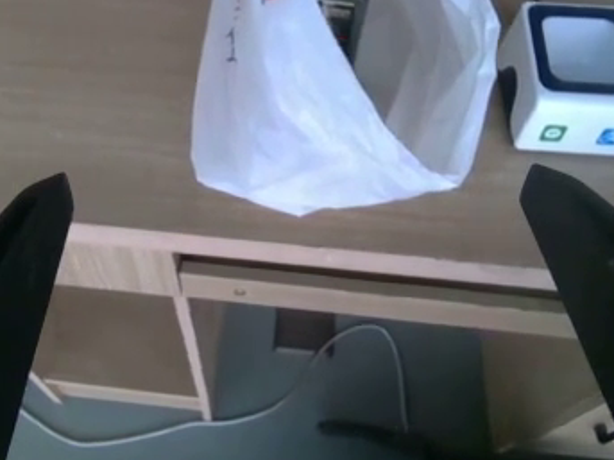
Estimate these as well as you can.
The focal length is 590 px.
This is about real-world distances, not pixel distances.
What distance separates the spot at <312, 38> from the spot at <142, 47>?
Best guess: 9.7 inches.
Looking at this photo, is the spot at <357, 267> or the spot at <369, 389> farther from where the picture was taken?
The spot at <369, 389> is farther.
What's the depth to the spot at <400, 113>?
Close to 18.8 inches.
Which object lies further away from the lens, the spot at <312, 38> or the spot at <142, 47>?
The spot at <142, 47> is the more distant one.
